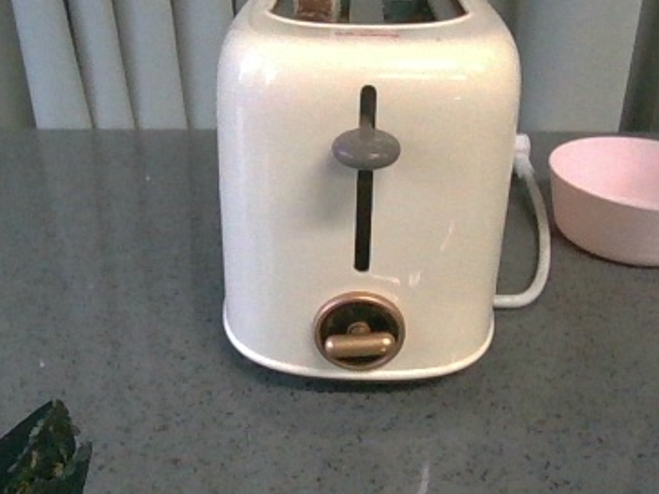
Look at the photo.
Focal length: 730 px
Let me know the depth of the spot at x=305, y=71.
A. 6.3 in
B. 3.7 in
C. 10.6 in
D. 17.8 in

C

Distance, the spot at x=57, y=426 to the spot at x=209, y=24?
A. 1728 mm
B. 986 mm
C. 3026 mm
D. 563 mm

D

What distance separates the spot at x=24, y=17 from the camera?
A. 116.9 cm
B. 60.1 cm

B

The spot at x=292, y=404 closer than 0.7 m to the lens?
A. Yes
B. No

A

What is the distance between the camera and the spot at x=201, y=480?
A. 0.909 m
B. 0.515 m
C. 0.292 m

C

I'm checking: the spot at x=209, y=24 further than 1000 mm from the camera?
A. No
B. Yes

A

